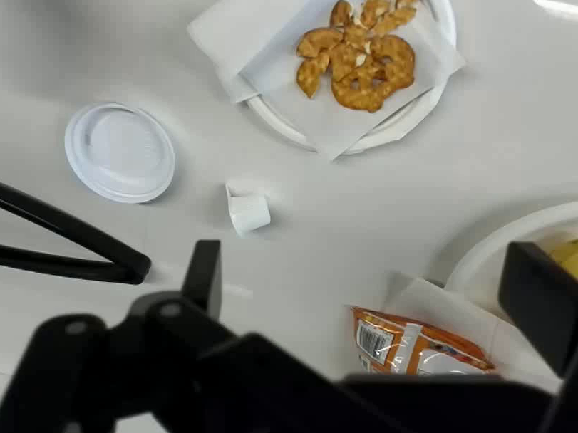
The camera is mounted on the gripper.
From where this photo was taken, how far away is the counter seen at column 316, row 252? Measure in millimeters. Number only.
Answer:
475
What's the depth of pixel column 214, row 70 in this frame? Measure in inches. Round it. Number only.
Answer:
15
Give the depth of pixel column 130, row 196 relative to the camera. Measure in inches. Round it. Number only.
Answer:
18
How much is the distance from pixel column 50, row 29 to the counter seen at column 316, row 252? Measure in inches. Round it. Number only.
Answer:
11
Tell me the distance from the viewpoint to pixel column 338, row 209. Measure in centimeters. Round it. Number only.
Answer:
45
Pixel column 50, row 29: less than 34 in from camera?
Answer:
Yes
